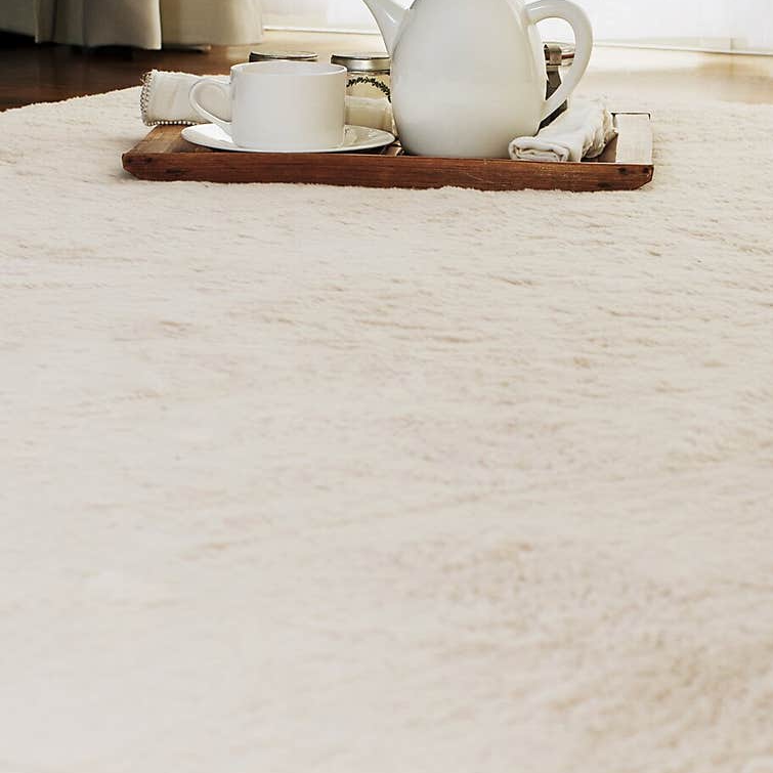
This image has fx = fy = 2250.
Let me check the distance from the folded white napkin seen at [179, 102] to the wooden tray seen at [396, 168].
The Euclidean distance from the folded white napkin seen at [179, 102] to the wooden tray seen at [396, 168] measures 0.7 feet.
Distance of the teapot handle seen at [580, 45] from the lens?
From where the picture was taken, the teapot handle seen at [580, 45] is about 5.3 feet away.
Let me know the depth of the white saucer.
From the viewpoint of this photo, the white saucer is 5.2 feet away.
What's the camera depth reading for the white teacup?
The white teacup lies at roughly 5.1 feet from the camera.
Say which is nearer to the lens: the wooden tray or the surface at [149, 687].
Of the wooden tray and the surface at [149, 687], the camera is closer to the surface at [149, 687].
